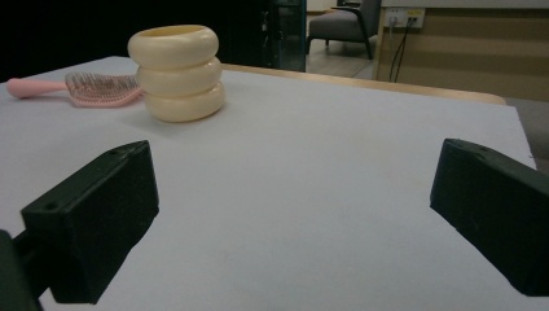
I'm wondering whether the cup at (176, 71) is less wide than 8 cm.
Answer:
No
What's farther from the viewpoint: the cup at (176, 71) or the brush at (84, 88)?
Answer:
brush
